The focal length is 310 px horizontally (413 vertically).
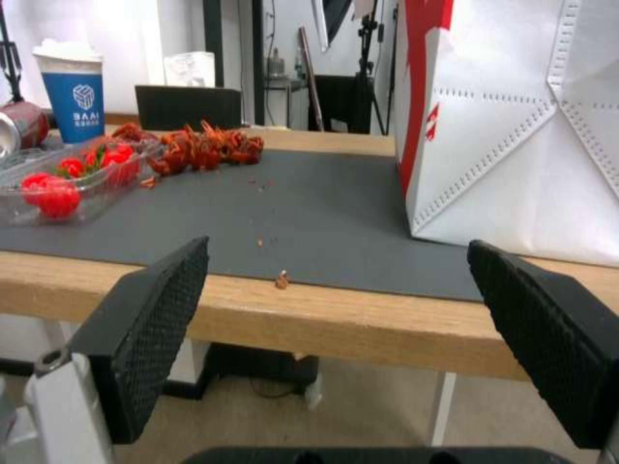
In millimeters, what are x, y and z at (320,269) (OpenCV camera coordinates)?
(7, 21, 238)

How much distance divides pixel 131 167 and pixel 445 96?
33.7 centimetres

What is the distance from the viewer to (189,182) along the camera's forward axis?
0.41 meters

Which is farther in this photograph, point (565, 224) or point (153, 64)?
point (153, 64)

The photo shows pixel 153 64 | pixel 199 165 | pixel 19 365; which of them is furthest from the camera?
pixel 19 365

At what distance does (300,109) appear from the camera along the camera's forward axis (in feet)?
8.28

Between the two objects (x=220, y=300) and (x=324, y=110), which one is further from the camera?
(x=324, y=110)

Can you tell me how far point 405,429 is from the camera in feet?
3.50

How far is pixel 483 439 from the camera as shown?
105.0 cm

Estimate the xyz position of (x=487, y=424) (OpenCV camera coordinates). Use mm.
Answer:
(623, 512, 1095)

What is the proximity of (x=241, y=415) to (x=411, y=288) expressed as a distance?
3.303ft

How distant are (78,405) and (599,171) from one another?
0.34m

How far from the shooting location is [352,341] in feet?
0.63

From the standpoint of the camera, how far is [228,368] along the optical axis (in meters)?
1.20

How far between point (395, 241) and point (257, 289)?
0.436 ft

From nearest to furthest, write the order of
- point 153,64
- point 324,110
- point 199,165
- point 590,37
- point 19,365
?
1. point 590,37
2. point 199,165
3. point 153,64
4. point 19,365
5. point 324,110

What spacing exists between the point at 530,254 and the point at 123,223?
370 mm

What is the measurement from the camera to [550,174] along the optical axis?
251mm

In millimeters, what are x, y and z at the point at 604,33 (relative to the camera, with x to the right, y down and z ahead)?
(211, -107, 223)

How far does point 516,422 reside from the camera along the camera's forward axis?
1112 mm

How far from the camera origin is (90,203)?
29.5cm

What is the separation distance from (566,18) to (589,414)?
248 mm

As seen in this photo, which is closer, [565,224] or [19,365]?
[565,224]
